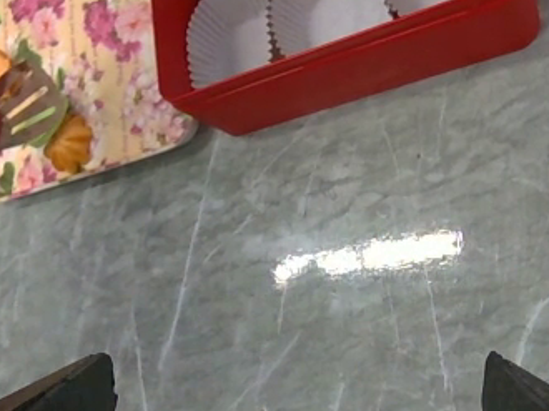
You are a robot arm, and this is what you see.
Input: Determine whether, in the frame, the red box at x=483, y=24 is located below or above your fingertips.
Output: above
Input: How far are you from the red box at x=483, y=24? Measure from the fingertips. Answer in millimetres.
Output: 231 mm
